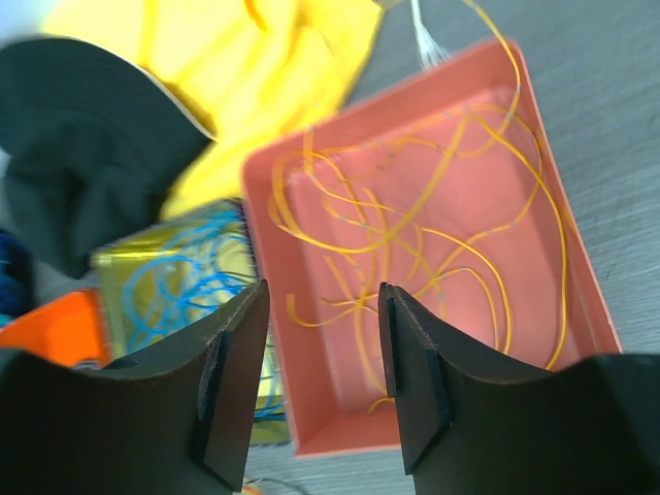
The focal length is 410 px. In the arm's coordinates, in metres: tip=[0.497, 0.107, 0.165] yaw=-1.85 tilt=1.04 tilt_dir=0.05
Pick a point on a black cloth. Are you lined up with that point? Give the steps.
Black cloth: at (97, 138)
Where the gripper would land if it went straight down: (427, 288)
Gap right in the image ≈ -0.263 m
Gap up in the image ≈ 0.125 m
Image right, in the arm's axes = (cos(yaw), sin(yaw)) = (cos(-1.85), sin(-1.85)) = (-0.276, -0.961)
Image up, in the arm's axes = (-sin(yaw), cos(yaw)) = (0.961, -0.276)
Move = gap right × image right + gap up × image up = -0.263 × (-0.276, -0.961) + 0.125 × (0.961, -0.276) = (0.193, 0.218) m
New position = tip + move = (0.497, 0.107) + (0.193, 0.218) = (0.690, 0.325) m
Length of the move = √(0.193² + 0.218²) = 0.291 m
Lined up (within 0.02 m)? 0.291 ≥ 0.02, so no
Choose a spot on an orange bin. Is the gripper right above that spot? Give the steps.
Orange bin: at (63, 332)
Where the gripper would land if it went straight down: (427, 288)
Gap right in the image ≈ -0.419 m
Gap up in the image ≈ -0.057 m
Image right, in the arm's axes = (cos(yaw), sin(yaw)) = (cos(-1.85), sin(-1.85)) = (-0.276, -0.961)
Image up, in the arm's axes = (-sin(yaw), cos(yaw)) = (0.961, -0.276)
Move = gap right × image right + gap up × image up = -0.419 × (-0.276, -0.961) + (-0.057) × (0.961, -0.276) = (0.061, 0.418) m
New position = tip + move = (0.497, 0.107) + (0.061, 0.418) = (0.558, 0.525) m
Length of the move = √(0.061² + 0.418²) = 0.422 m
Lined up (within 0.02 m)? 0.422 ≥ 0.02, so no
